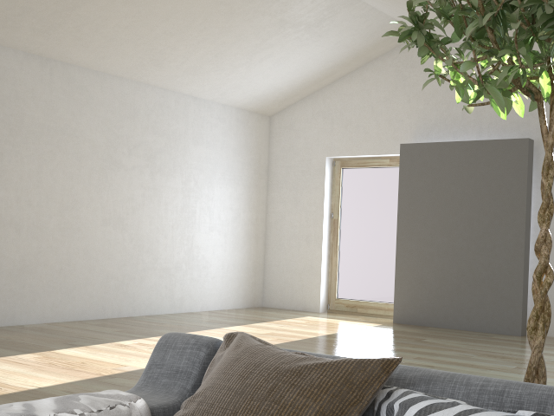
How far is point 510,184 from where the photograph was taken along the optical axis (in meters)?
8.80

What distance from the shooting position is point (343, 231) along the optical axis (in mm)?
10666

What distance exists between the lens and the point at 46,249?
8.05 meters

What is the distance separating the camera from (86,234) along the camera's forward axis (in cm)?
849

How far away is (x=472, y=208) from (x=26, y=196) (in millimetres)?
5002

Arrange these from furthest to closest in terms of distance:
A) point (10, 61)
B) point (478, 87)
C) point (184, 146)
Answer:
point (184, 146), point (10, 61), point (478, 87)

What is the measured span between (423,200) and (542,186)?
748 centimetres

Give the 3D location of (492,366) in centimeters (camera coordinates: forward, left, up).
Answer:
(632, -179, -131)

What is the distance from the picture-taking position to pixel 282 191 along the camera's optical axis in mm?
11052

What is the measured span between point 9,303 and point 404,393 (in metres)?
6.76

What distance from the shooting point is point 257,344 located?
186cm

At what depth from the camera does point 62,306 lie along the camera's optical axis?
8221mm

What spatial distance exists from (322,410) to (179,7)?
22.2 ft

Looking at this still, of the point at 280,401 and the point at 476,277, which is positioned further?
the point at 476,277

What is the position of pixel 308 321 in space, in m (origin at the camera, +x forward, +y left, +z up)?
(9.26, -0.38, -1.38)

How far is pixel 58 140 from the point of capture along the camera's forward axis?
8.17 metres

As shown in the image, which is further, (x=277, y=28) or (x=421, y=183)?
(x=421, y=183)

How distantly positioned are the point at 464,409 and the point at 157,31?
723cm

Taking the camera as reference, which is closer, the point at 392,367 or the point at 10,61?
the point at 392,367

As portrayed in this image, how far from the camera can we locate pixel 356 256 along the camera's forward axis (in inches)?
414

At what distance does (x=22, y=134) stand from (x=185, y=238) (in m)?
2.67

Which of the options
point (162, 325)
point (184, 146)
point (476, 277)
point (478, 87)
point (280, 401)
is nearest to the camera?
point (280, 401)

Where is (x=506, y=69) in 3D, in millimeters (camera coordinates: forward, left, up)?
(1907, -566, 339)
